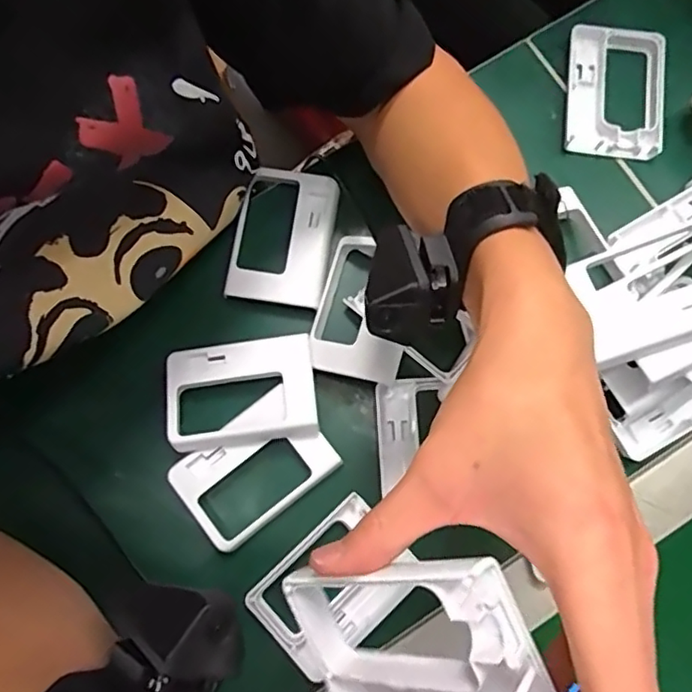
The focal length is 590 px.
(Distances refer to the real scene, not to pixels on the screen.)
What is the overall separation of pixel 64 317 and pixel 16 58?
0.418 feet

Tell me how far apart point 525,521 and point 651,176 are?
0.35 meters

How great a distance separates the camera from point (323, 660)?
23.1 cm

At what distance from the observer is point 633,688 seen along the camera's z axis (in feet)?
0.47

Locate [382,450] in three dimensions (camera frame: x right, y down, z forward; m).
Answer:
(0.024, 0.068, 0.384)

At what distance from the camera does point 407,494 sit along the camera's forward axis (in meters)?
0.20

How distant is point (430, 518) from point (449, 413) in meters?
0.04

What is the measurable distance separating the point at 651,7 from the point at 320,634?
560mm

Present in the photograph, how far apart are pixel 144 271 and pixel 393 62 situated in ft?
0.58

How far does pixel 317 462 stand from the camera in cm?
37.4

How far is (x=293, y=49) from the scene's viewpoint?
11.57 inches

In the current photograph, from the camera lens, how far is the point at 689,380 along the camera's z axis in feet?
1.14

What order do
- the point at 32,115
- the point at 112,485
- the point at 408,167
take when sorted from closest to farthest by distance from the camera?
1. the point at 32,115
2. the point at 408,167
3. the point at 112,485

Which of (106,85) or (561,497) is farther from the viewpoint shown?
(106,85)

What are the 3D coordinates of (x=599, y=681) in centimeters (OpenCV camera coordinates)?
(6.2, 8.2, 14.6)

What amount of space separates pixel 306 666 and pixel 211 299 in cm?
25.0

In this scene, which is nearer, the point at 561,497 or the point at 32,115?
the point at 561,497

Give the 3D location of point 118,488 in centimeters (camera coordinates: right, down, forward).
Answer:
(-14.5, 9.1, 38.0)

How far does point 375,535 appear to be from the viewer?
198 millimetres

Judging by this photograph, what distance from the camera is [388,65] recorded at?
0.32 meters

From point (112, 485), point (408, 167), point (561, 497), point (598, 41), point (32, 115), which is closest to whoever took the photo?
point (561, 497)

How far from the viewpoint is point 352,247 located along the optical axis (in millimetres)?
398

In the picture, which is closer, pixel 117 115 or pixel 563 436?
pixel 563 436
